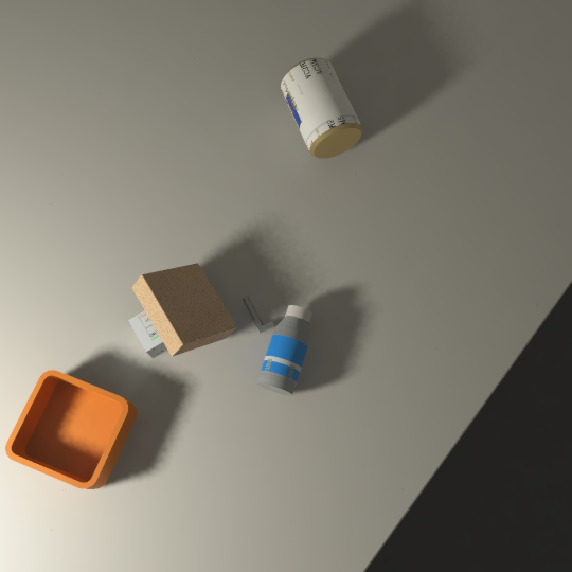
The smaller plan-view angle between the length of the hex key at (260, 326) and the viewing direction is 26 degrees.
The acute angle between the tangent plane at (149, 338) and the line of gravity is 90 degrees.
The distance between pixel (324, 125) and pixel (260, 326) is 26.1cm.
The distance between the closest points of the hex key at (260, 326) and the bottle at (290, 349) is 1.0cm.
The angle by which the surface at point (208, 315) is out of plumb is 48 degrees.
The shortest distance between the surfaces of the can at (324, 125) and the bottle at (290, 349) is 20.3cm.
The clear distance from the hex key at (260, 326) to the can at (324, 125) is 20.2cm.
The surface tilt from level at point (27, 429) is 89 degrees.
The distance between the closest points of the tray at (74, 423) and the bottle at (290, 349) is 14.6cm.
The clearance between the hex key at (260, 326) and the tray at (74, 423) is 17.2cm.
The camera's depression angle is 73 degrees.
